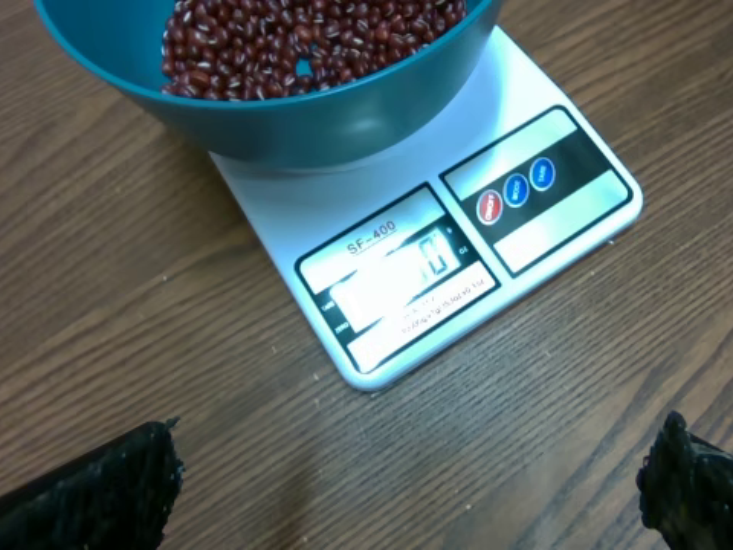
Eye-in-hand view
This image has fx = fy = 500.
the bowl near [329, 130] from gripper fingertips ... 4.1 inches
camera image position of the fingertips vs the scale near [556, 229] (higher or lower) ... Lower
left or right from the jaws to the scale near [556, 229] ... Right
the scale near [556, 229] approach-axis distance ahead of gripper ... 5.0 inches
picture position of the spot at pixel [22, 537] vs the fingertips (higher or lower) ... Lower
